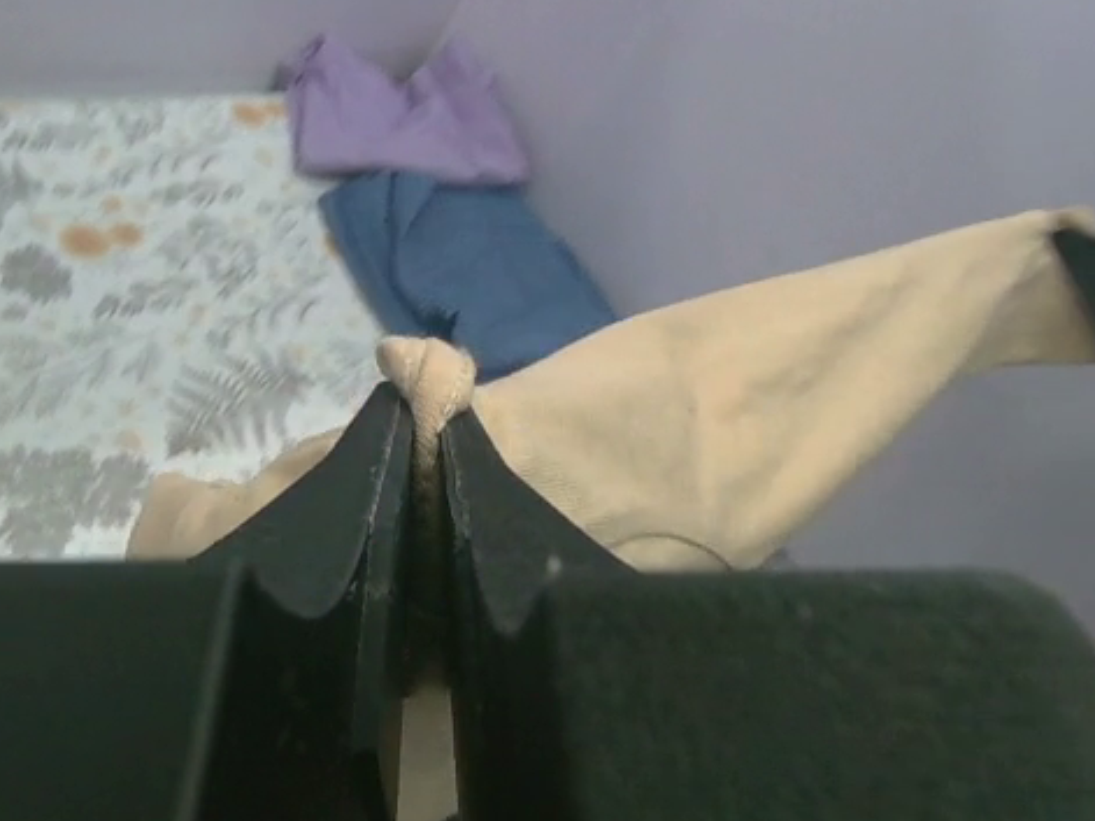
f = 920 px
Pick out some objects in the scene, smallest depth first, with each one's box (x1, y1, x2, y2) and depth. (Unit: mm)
blue folded cloth: [321, 172, 616, 379], 1004 mm
purple folded cloth: [284, 37, 528, 186], 1096 mm

